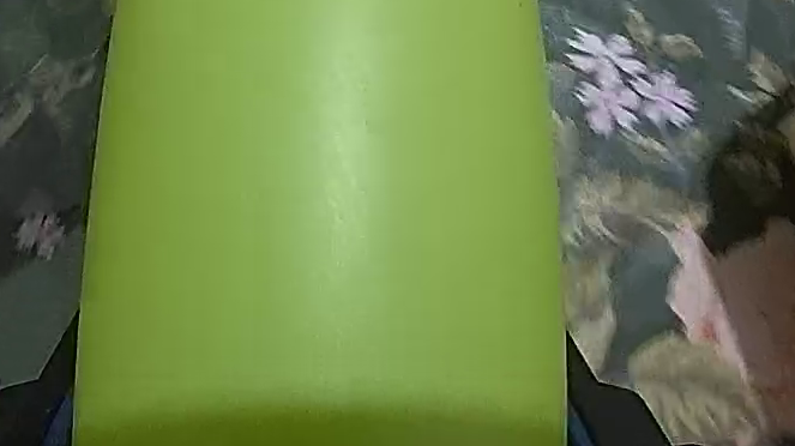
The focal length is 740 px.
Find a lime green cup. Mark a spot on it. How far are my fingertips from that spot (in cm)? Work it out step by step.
Where the fingertips would meet: pixel (312, 340), depth ≈ 12.9 cm
Lime green cup: pixel (319, 255), depth ≈ 7.4 cm
Forward = object depth − fingertip depth = 7.4 − 12.9 = -5.5 cm
Right of the fingertips ≈ 0.0 cm
Down from the fingertips ≈ -2.4 cm
Straight-line distance = √(forward² + right² + down²) = √((-5.5)² + 0.0² + (-2.4)²) = 6.0 cm
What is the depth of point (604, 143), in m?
0.14
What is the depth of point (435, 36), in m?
0.08
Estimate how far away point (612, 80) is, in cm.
14.6
